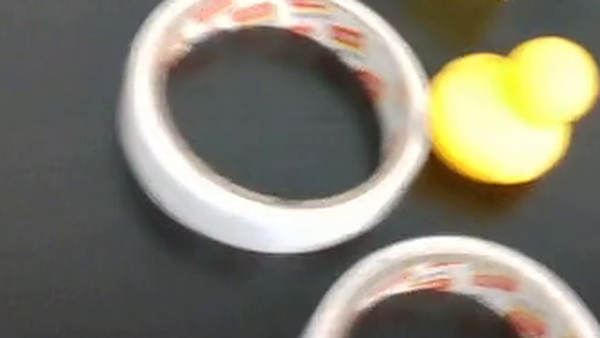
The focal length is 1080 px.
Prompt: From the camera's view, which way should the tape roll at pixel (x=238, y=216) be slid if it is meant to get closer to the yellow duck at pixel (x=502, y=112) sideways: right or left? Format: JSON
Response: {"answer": "right"}

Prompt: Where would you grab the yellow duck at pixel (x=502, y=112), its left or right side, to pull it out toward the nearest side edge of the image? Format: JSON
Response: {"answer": "right"}

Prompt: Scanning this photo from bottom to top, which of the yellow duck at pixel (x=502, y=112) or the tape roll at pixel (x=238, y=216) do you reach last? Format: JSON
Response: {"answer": "the yellow duck"}

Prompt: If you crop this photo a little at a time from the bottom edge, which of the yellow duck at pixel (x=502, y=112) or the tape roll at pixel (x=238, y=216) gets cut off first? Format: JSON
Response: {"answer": "the tape roll"}

